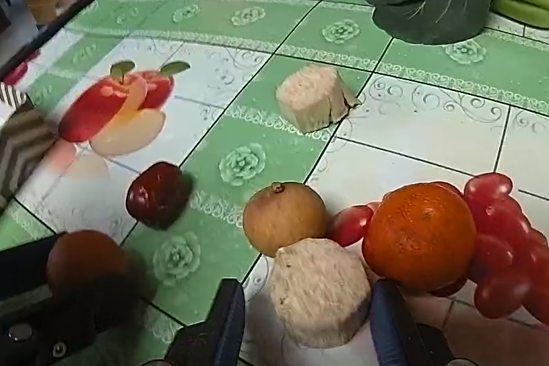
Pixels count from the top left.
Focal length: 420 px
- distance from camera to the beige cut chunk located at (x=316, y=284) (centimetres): 12
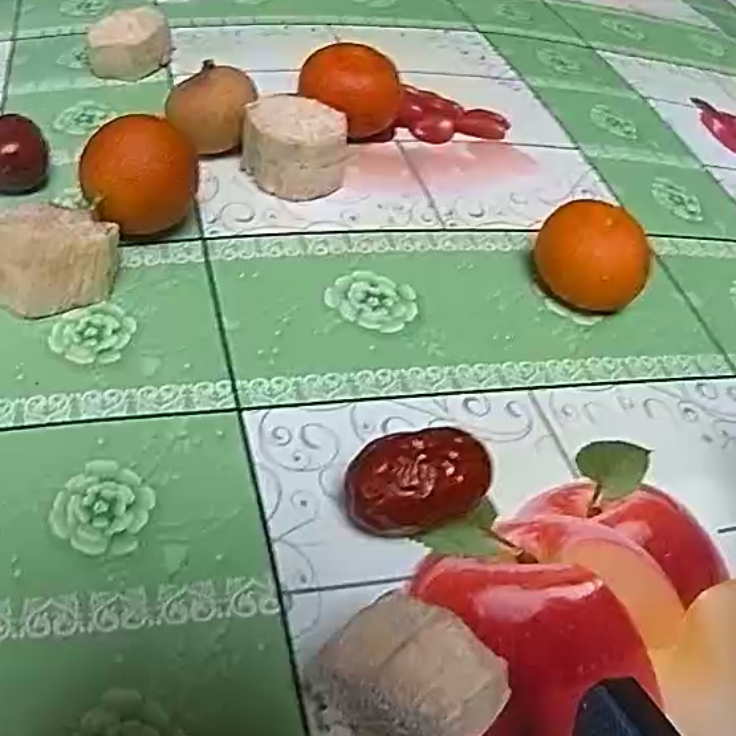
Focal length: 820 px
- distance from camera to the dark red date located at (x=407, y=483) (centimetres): 15
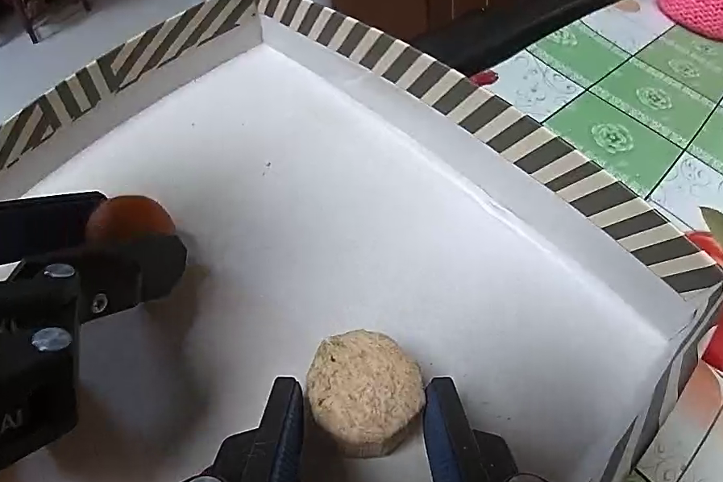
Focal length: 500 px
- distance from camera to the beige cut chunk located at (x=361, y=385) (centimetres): 11
